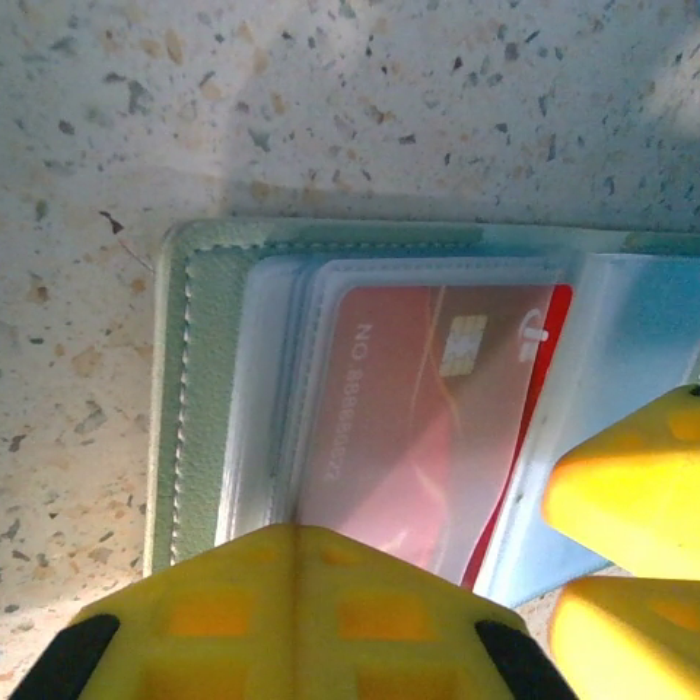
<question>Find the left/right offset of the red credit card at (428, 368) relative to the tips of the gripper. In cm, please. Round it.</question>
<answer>Right: 2 centimetres</answer>
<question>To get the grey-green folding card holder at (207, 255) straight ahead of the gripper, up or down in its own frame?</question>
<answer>Up</answer>
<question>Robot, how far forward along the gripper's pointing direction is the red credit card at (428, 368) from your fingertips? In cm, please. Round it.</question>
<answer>2 centimetres</answer>
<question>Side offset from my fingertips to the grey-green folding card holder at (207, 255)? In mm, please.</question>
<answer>Left: 12 millimetres</answer>
